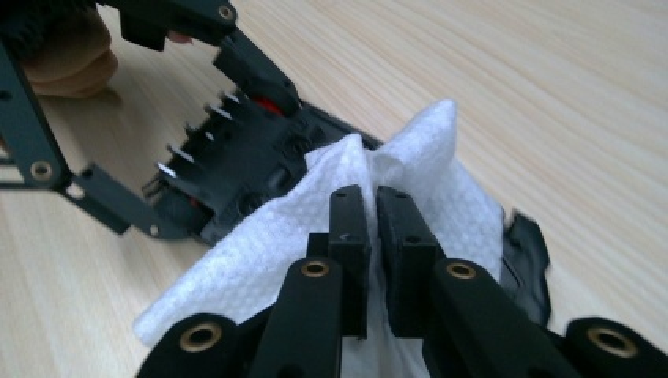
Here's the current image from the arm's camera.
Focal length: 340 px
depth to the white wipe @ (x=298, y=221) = 9.4 cm
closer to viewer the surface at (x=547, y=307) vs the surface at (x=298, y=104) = the surface at (x=547, y=307)
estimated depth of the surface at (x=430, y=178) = 10.2 cm
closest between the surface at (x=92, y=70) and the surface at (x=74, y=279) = the surface at (x=74, y=279)
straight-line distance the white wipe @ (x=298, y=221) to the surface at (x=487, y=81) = 16.1 cm
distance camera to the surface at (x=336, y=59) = 21.3 cm
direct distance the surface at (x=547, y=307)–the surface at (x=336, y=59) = 17.1 cm
